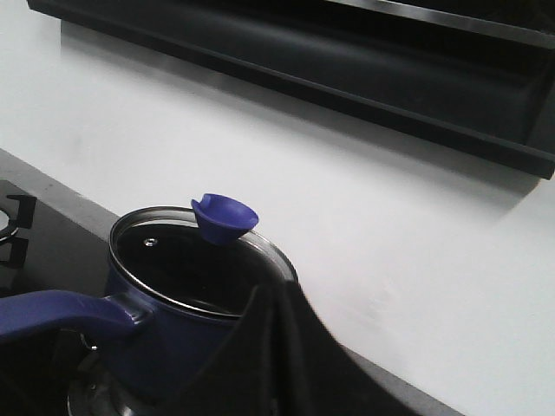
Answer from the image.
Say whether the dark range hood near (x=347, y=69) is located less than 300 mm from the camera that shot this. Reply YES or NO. NO
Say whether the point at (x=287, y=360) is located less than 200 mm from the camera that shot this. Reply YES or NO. YES
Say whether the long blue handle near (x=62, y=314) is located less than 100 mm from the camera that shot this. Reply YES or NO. NO
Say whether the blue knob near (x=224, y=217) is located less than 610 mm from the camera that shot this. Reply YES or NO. YES
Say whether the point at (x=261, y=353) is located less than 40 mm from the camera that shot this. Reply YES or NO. NO
